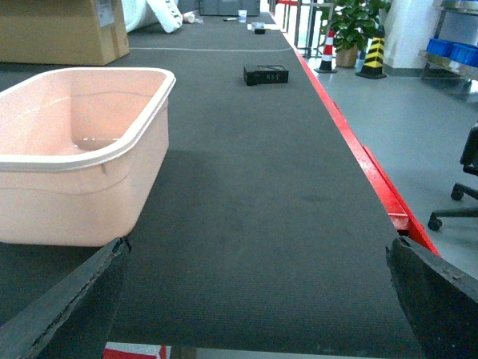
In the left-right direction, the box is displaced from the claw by 161 millimeters left.
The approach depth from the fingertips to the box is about 176 millimeters.
